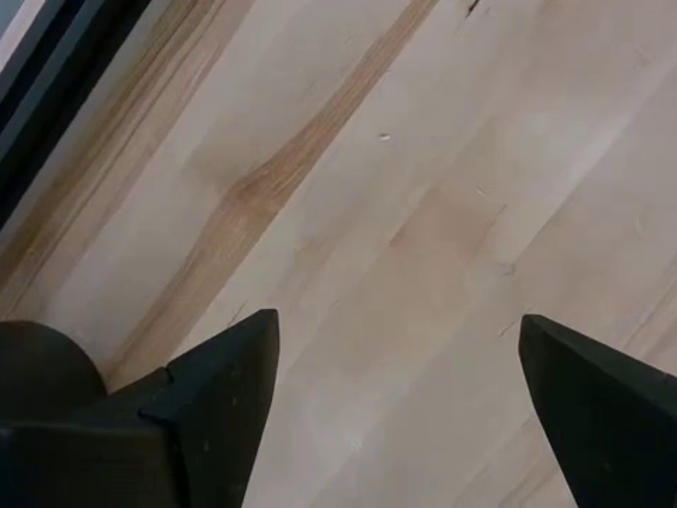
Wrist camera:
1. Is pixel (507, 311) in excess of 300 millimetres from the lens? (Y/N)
N
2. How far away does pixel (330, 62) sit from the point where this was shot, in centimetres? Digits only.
18.3
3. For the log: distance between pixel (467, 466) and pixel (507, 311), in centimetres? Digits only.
6.8
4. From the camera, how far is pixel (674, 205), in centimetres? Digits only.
16.8
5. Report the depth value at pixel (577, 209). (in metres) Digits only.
0.174
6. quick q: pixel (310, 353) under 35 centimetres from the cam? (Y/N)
Y
